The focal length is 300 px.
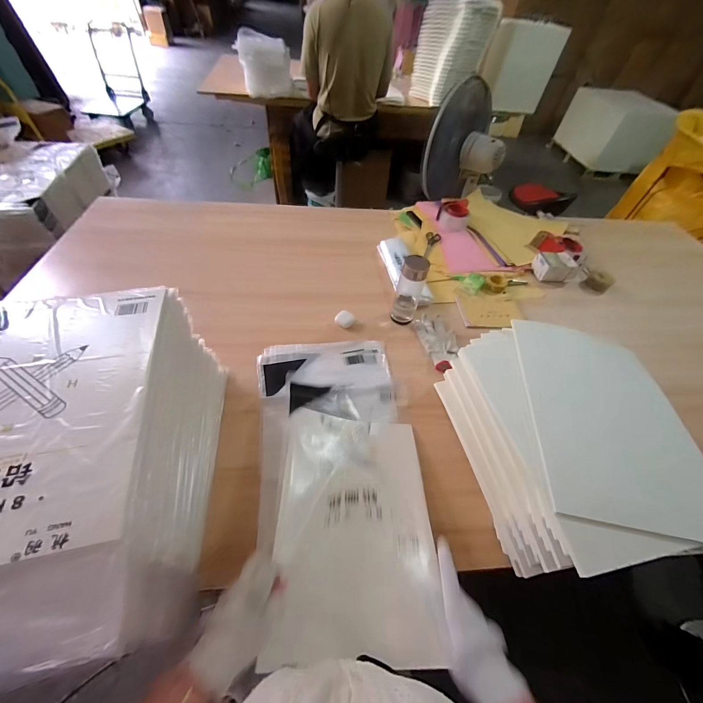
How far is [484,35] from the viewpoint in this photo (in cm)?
195.1

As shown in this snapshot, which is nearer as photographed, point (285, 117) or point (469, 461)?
point (469, 461)

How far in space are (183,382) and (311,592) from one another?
14.74 inches

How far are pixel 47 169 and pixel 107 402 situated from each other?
1.98m

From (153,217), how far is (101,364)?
1.09 m

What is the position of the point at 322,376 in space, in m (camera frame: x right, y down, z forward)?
(-0.068, 0.059, 0.717)

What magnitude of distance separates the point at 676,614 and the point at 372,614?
1.64 metres

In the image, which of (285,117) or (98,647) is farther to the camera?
(285,117)

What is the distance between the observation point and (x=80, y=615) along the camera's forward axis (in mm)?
274

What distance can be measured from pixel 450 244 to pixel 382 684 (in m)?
1.11

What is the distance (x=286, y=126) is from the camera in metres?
2.15

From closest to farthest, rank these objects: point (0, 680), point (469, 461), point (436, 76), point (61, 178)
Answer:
point (0, 680)
point (469, 461)
point (61, 178)
point (436, 76)

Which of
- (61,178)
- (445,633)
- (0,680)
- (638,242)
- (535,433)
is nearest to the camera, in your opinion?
(0,680)

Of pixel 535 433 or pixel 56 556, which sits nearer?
pixel 56 556

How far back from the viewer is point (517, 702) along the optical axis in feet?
1.10

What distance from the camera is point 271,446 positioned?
0.61m

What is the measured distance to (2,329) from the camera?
0.44 metres

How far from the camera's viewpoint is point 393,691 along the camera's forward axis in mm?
243

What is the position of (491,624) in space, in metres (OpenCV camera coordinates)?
(0.182, 0.355, 0.396)

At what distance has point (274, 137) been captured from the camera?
221.6 centimetres

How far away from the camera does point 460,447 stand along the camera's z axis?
630 mm

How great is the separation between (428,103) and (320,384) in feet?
8.26

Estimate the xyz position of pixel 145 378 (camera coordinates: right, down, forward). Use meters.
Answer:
(-0.277, 0.036, 0.410)
